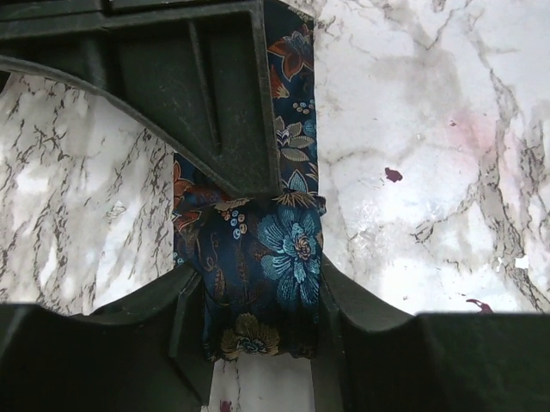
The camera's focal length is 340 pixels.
Input: Which lies at a shorter distance from the camera: pixel x=375, y=21 or pixel x=288, y=58? Tell me briefly.
Output: Pixel x=288, y=58.
Input: please estimate depth for pixel x=100, y=245
Answer in m. Tell me briefly.
Output: Depth: 0.158 m.
Input: Depth reading at pixel x=273, y=384? Answer in m. Tell me briefly.
Output: That's 0.144 m.
Input: how far away is pixel x=120, y=90 from the camera in this shot
Answer in m. Tell me briefly.
Output: Roughly 0.117 m from the viewpoint.
Input: Would pixel x=401, y=205 be more than 0.11 m from the camera in this shot? Answer yes or no.
Output: yes
Input: What is the depth value of pixel x=42, y=214? Answer in m. Tell me briefly.
Output: The depth is 0.161 m.
